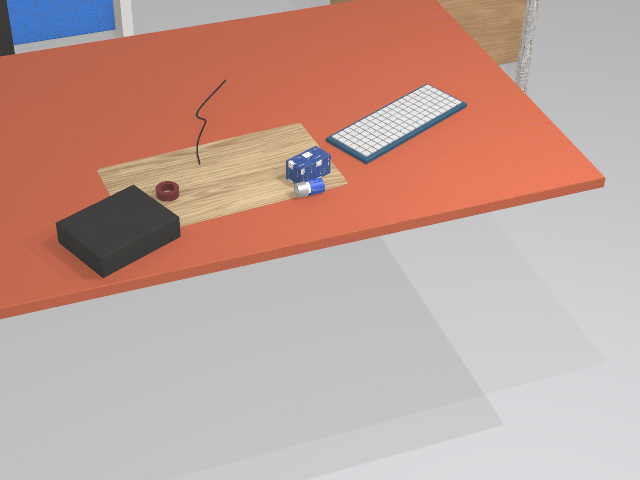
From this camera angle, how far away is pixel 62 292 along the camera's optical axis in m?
2.344

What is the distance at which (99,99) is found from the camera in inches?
114.45

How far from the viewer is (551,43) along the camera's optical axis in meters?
5.082

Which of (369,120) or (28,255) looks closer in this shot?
(28,255)

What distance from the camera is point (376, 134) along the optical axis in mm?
2777

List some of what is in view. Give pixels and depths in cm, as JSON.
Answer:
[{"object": "keyboard", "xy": [395, 123], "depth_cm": 281.6}]

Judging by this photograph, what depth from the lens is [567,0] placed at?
17.711ft

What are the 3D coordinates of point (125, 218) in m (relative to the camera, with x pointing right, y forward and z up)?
(-0.401, 2.447, 0.044)

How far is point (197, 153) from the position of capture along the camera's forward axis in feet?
8.937

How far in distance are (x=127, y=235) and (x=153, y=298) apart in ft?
4.474

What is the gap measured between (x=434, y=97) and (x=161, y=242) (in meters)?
0.840

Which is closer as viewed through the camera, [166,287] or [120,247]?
[120,247]

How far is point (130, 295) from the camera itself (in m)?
3.755

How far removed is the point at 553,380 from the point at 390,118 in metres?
1.096

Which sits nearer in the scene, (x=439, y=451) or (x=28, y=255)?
(x=28, y=255)

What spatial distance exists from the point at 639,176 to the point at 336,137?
1.919 metres

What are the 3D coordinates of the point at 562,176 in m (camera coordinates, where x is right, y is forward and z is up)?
(0.549, 2.687, 0.144)

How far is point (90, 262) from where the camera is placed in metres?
2.390
